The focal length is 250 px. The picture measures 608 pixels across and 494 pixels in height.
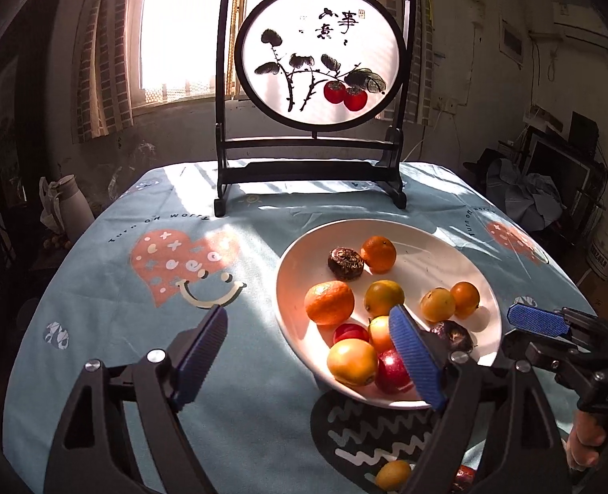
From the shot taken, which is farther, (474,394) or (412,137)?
(412,137)

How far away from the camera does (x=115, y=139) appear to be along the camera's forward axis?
0.813 meters

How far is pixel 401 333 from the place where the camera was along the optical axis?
0.333 feet

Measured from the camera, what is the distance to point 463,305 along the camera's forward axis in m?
0.217

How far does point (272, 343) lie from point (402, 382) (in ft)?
0.402

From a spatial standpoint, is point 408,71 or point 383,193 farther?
point 383,193

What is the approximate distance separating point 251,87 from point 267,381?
443mm

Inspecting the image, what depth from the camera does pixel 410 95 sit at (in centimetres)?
79.1

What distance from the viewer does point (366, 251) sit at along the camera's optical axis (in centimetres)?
28.5

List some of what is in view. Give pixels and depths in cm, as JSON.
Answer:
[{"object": "black-framed round painted screen", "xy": [319, 59], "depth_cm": 33.5}]

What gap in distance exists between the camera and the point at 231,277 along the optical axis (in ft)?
0.923

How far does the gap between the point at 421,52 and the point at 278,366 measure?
1148mm

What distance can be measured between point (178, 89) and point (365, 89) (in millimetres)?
844

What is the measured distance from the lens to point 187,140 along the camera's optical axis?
908 mm

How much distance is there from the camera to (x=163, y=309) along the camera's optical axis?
0.228m

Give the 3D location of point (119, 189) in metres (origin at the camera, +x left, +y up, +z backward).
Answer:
(0.740, 0.225, -0.764)

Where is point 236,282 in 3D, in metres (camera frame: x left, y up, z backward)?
(0.078, -0.041, -0.276)

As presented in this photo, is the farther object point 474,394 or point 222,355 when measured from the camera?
point 222,355
